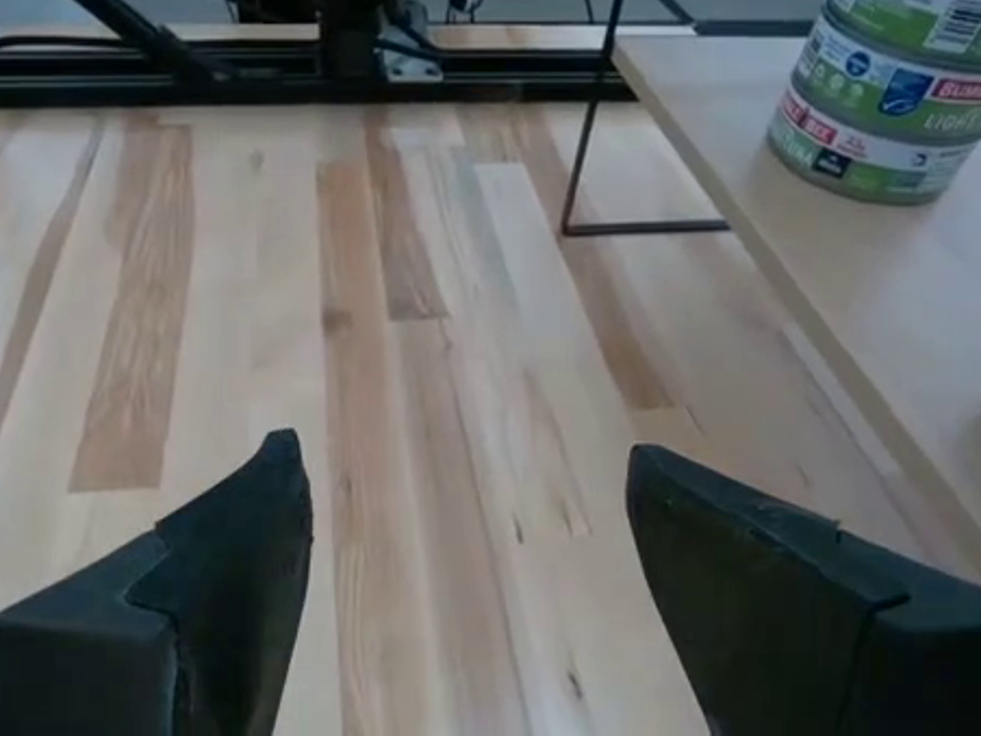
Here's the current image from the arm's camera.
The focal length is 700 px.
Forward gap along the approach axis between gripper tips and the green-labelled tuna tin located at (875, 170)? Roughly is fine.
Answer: 22 centimetres
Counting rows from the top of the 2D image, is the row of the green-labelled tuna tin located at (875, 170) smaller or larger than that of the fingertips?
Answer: smaller
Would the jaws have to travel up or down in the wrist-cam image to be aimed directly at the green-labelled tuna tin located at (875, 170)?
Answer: up
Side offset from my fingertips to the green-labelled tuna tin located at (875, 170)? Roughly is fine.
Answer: 19 centimetres right
